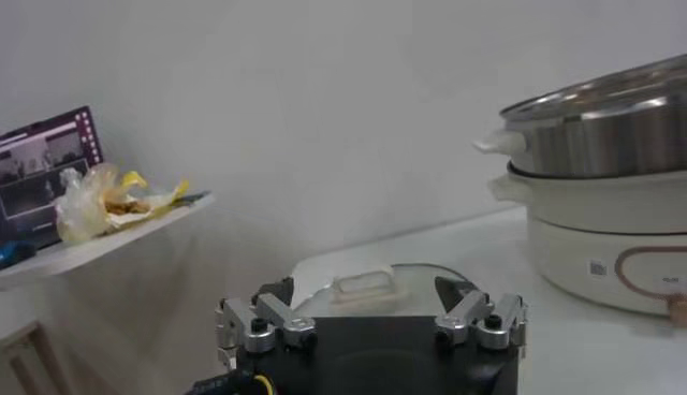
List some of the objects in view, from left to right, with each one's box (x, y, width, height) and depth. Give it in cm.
- clear plastic bag: [56, 163, 132, 80]; 47.9 cm
- glass pot lid: [295, 263, 172, 54]; 49.5 cm
- stainless steel steamer pot: [474, 55, 213, 124]; 29.4 cm
- white electric cooker: [474, 56, 213, 269]; 32.5 cm
- glass pot lid: [500, 55, 187, 66]; 28.8 cm

